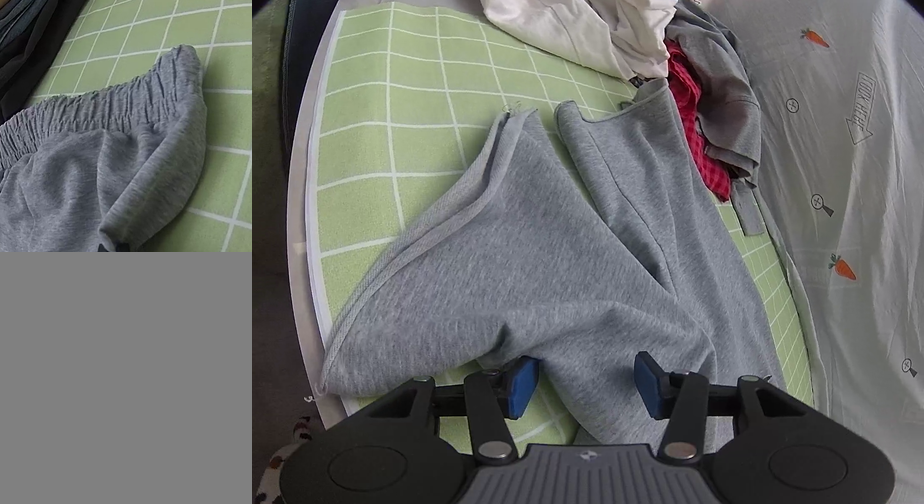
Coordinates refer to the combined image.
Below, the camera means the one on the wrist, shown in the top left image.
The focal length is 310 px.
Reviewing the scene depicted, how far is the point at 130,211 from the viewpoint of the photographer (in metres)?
0.138

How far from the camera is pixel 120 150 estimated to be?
181mm

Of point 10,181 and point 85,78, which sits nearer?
point 10,181

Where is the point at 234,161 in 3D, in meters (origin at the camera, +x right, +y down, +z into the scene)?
(0.059, 0.018, 0.159)

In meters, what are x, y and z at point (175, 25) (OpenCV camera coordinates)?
(0.041, -0.083, 0.241)

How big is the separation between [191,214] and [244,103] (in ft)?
0.233

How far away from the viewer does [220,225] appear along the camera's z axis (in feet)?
0.484

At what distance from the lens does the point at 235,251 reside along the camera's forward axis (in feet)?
0.446

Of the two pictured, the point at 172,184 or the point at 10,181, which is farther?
the point at 10,181

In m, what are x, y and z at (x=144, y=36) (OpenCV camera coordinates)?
(0.016, -0.079, 0.261)

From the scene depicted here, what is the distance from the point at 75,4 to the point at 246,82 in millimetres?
266

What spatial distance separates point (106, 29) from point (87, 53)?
0.033 m

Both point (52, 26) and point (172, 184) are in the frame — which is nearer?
point (172, 184)

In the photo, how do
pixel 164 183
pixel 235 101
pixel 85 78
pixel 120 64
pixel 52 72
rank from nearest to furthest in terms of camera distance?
pixel 164 183 < pixel 235 101 < pixel 120 64 < pixel 85 78 < pixel 52 72

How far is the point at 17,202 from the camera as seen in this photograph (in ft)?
0.828

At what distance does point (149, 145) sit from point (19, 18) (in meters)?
0.256

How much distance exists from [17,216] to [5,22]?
0.219 m

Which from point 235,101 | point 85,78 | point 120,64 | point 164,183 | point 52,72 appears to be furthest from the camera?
point 52,72

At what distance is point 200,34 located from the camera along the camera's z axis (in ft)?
0.716

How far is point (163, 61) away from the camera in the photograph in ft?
0.622

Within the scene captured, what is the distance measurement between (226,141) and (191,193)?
0.035 meters

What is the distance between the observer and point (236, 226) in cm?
14.2

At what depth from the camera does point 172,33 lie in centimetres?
23.9
